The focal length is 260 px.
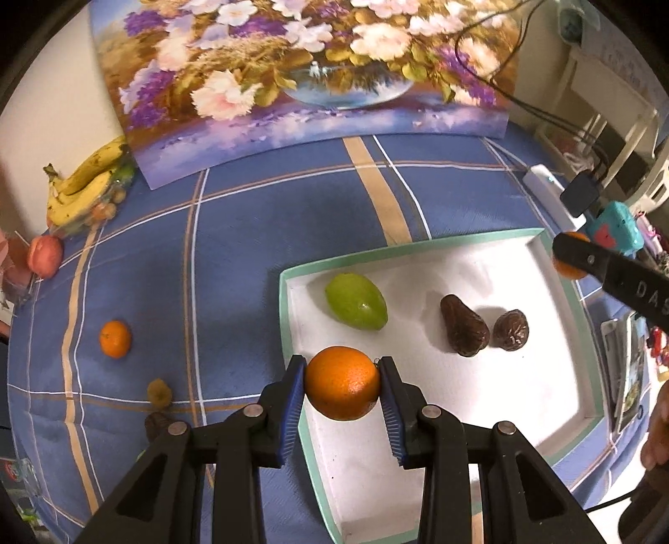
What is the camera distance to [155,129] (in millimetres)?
220

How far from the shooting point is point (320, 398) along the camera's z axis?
0.330 feet

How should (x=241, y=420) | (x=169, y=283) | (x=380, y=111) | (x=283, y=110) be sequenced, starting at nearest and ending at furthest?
1. (x=241, y=420)
2. (x=169, y=283)
3. (x=283, y=110)
4. (x=380, y=111)

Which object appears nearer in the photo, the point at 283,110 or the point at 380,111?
the point at 283,110

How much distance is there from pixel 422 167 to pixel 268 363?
28.3 centimetres

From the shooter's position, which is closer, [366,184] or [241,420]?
[241,420]

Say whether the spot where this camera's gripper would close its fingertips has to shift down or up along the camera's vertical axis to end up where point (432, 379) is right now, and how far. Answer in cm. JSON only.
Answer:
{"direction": "down", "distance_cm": 3.6}

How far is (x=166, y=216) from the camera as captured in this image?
262 millimetres

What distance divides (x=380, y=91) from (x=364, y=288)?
10.72 inches

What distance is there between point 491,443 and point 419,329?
5.80 inches

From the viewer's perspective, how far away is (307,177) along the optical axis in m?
0.274

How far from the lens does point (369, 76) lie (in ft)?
0.780

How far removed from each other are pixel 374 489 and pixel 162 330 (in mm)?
239

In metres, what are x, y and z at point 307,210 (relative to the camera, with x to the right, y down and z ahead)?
(-0.032, -0.085, 0.253)

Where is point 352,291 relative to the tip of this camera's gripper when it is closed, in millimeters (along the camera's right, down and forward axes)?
(11, -36, 55)

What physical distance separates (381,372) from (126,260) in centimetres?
32.1

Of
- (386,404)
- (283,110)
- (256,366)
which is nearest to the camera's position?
(386,404)

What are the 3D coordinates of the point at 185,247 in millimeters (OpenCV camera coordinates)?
(-166, -50, 241)

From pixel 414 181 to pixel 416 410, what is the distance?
263 mm

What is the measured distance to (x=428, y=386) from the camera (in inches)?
7.48

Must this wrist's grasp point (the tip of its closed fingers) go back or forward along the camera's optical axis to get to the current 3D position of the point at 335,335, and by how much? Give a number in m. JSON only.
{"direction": "forward", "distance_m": 0.077}

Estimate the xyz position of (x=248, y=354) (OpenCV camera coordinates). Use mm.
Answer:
(-75, 51, 203)

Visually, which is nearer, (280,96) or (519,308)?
(519,308)

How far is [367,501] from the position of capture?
0.507 feet

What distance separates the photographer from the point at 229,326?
21.1 centimetres

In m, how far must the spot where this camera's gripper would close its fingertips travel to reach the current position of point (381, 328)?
0.073

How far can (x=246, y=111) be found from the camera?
9.70 inches
